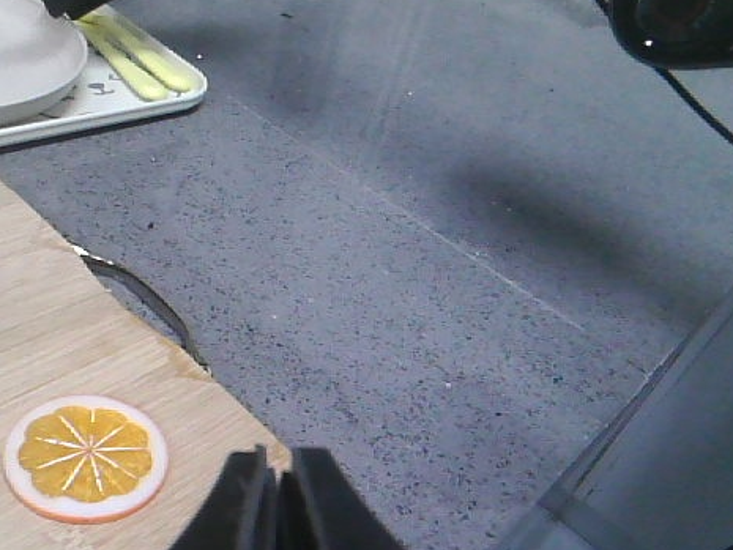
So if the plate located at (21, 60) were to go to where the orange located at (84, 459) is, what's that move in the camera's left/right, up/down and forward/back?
Right by 10.8 cm; down by 23.1 cm; back by 25.8 cm.
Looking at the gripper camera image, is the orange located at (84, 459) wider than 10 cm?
No.
